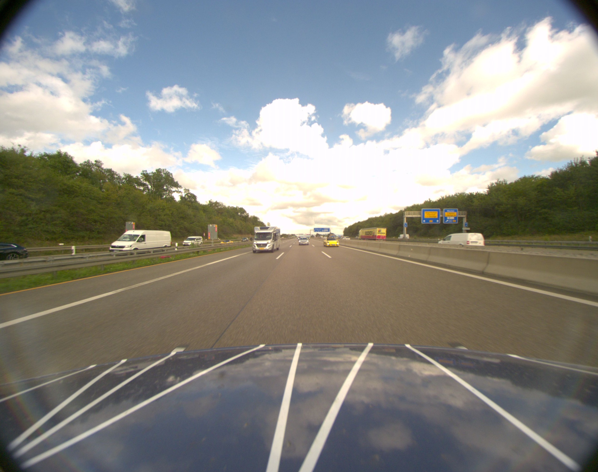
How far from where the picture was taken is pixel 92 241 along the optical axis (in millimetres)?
26054

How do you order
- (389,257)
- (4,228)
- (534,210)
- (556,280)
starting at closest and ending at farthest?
(556,280) < (389,257) < (4,228) < (534,210)

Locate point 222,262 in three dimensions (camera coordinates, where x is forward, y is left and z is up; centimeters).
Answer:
(1460, 537, -166)

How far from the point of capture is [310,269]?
1044 centimetres

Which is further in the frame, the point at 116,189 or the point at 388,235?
the point at 388,235

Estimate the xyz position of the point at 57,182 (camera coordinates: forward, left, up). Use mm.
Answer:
(24034, 27789, 6389)

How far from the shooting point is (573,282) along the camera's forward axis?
204 inches

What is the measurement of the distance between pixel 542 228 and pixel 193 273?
63.7m

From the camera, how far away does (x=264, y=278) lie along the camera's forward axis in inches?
331

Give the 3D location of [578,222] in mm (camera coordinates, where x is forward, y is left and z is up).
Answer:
(37157, -49256, 2703)

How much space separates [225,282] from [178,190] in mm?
76460

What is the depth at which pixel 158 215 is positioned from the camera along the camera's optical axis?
4107 centimetres

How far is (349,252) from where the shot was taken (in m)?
20.0

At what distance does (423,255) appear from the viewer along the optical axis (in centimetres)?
1168

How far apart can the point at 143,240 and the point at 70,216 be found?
39.2 feet

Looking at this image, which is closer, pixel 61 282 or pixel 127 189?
pixel 61 282

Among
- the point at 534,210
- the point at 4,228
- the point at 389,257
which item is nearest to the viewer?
the point at 389,257

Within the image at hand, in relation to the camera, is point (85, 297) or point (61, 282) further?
point (61, 282)

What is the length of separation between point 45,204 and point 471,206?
8909 cm

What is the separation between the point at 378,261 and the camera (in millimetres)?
12798

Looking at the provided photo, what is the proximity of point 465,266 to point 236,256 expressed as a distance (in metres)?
15.9

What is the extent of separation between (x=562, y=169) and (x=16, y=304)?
72.6 meters

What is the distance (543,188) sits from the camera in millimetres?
42843
